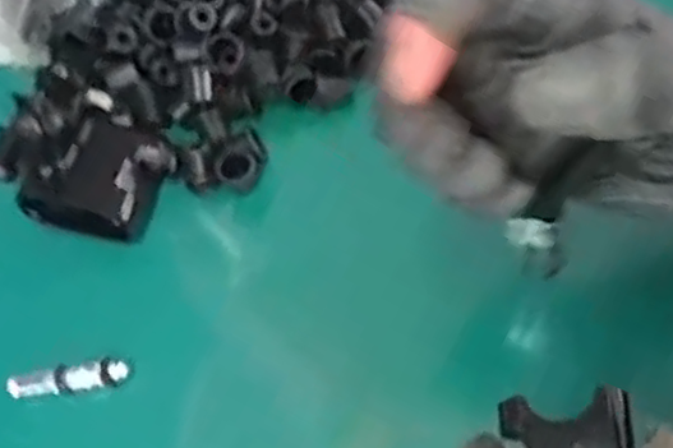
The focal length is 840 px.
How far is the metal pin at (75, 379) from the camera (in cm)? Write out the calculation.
Endpoints: (4, 389), (132, 369)
Real span ~ 5.6 cm
Apparent span = sqrt((132 - 4)**2 + (389 - 369)**2) = 130 px
Distance = focal length * real span / apparent span = 840 * 5.6 / 130 = 36.2 cm
